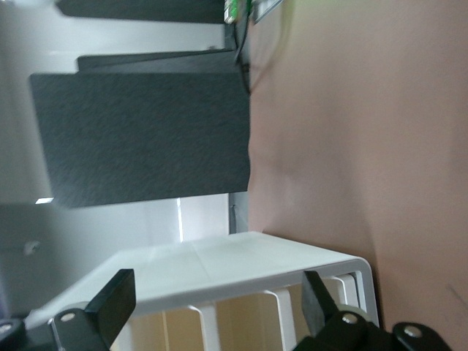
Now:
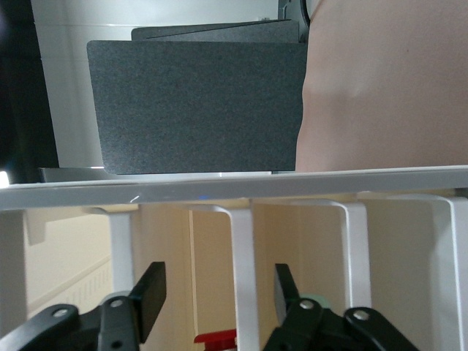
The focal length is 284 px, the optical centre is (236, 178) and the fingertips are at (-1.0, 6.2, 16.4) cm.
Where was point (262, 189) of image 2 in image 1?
[220, 292]
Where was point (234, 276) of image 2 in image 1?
out of view
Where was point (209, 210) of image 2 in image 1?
[182, 308]
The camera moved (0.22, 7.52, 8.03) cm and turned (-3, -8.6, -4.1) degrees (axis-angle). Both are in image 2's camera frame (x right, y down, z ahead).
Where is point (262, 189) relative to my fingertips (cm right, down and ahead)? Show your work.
In image 1: (220, 292)
Lens distortion: small
With the camera's turn undone = (220, 292) rotated by (3, 8.6, 4.1) degrees = (255, 275)
Shift in y = 275 - 189 = 86 px
Pixels from centre = 275 - 178 = 97 px
Depth = (focal length · move down - pixels from centre · move ahead) / shift = (284 · 7.52 - 97 · 8.03) / 86 = (2135.68 - 778.91) / 86 = 1356.77 / 86 = 15.8 cm
Right of the camera = (x - centre x) · depth / focal length = (262 - 236) · 15.8 / 284 = 1.4 cm
Down from the camera = (y - centre y) · depth / focal length = (189 - 178) · 15.8 / 284 = 0.6 cm
From the fingertips = (right, down, depth) - fingertips = (1.4, 0.6, 15.8) - (-1.0, 6.2, 16.4) = (2.4, -5.6, -0.6) cm
Would the fingertips close on that exact spot? no
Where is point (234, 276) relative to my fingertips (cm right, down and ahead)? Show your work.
In image 1: out of view, so can't triangulate
Depth by eye ≈ 15.5 cm
Right of the camera = (x - centre x) · depth / focal length = (234 - 236) · 15.5 / 284 = -0.1 cm
Down from the camera = (y - centre y) · depth / focal length = (276 - 178) · 15.5 / 284 = 5.3 cm
From the fingertips = (right, down, depth) - fingertips = (-0.1, 5.3, 15.5) - (-1.0, 6.2, 16.4) = (0.9, -0.9, -0.9) cm
Would the fingertips close on that exact spot? yes
